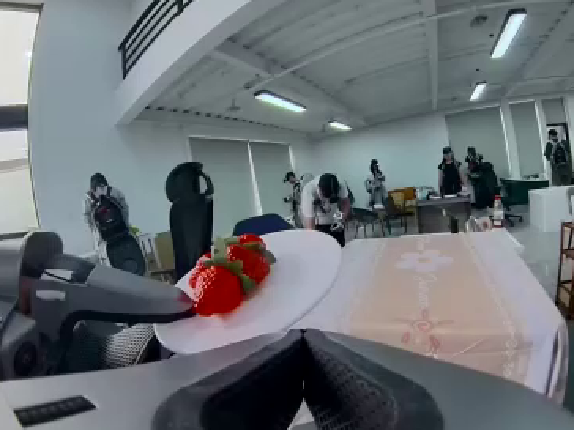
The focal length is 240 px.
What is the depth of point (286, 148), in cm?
593.5
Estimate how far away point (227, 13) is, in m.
1.475
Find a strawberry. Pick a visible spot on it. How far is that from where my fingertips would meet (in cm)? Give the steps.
Where the fingertips would meet: at (288, 324), depth: about 10.7 cm
Strawberry: at (216, 289), depth: about 14.9 cm
Forward = object depth - fingertip depth = 14.9 - 10.7 = 4.2 cm
Right of the fingertips: about -5.1 cm
Down from the fingertips: about -0.2 cm
Distance = sqrt(forward^2 + right^2 + down^2) = sqrt(4.2^2 + (-5.1)^2 + (-0.2)^2) = 6.6 cm
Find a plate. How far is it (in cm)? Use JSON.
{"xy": [284, 298], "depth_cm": 14.8}
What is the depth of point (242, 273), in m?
0.160
